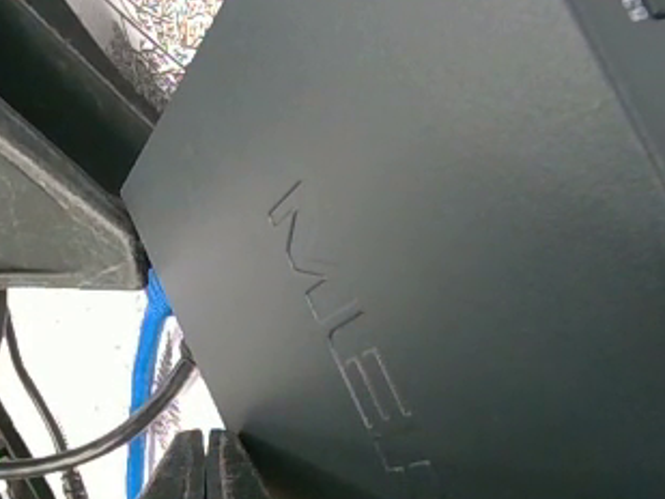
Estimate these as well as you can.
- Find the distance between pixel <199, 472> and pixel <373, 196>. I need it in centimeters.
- 4.9 cm
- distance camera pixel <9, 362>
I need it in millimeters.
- 424 mm
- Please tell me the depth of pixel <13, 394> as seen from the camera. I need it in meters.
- 0.443 m
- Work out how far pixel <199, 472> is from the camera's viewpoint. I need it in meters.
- 0.115 m
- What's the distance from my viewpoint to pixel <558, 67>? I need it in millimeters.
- 69 mm
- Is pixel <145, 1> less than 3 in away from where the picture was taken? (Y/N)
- N
